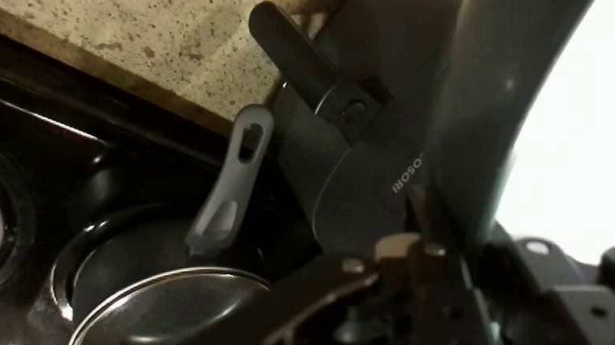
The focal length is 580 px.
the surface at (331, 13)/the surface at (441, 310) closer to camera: The surface at (441, 310).
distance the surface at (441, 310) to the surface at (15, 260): 53 cm.
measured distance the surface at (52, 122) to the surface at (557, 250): 43 cm.
